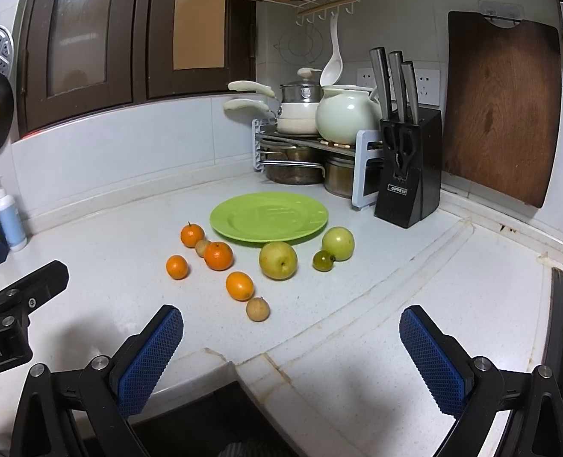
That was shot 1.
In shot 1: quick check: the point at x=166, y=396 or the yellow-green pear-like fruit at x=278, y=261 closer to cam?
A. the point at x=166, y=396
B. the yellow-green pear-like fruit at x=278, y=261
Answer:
A. the point at x=166, y=396
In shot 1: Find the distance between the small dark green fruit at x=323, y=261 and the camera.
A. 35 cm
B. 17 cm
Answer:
A. 35 cm
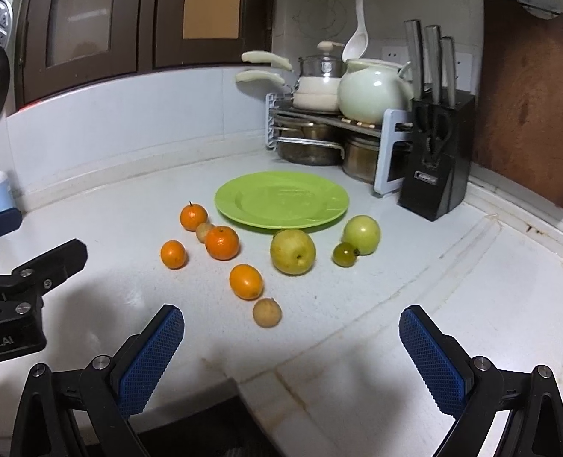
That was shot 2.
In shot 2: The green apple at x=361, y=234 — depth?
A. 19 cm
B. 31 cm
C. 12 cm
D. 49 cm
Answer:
B. 31 cm
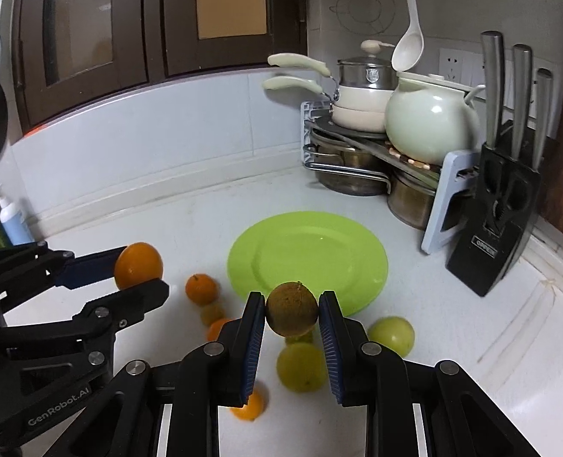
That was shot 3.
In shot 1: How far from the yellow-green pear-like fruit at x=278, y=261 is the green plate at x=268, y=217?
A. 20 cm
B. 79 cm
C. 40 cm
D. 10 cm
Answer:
A. 20 cm
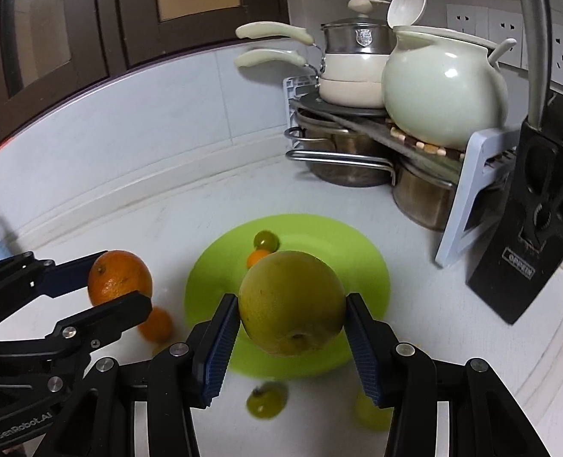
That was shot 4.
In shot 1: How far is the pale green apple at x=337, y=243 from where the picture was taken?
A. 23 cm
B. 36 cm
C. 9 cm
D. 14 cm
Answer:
B. 36 cm
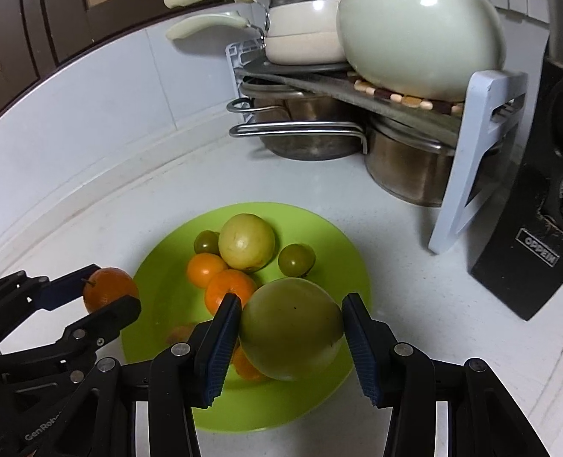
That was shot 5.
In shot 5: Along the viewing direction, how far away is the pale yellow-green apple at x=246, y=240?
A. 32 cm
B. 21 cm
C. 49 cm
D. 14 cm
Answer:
B. 21 cm
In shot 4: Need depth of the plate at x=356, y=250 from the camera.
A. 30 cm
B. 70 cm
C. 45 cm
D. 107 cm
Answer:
A. 30 cm
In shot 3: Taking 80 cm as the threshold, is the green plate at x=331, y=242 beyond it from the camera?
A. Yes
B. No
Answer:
B. No
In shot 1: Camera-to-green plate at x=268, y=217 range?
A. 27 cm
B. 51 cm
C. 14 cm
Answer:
B. 51 cm
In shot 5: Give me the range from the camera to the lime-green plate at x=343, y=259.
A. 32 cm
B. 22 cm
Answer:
B. 22 cm
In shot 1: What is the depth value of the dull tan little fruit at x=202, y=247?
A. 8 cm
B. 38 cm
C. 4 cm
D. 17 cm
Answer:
B. 38 cm
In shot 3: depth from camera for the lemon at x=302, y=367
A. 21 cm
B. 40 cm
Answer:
A. 21 cm
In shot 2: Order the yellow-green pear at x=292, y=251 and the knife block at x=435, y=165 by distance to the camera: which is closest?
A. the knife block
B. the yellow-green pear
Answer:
B. the yellow-green pear
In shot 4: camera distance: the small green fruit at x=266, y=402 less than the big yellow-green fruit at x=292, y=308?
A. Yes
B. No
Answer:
B. No
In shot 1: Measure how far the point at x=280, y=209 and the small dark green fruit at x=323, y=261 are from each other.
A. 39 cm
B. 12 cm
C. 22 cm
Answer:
C. 22 cm
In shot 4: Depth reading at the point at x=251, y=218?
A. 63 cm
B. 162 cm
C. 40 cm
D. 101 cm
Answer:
C. 40 cm
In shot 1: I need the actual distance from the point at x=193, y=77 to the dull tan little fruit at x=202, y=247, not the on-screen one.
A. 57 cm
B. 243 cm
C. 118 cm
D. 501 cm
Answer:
A. 57 cm
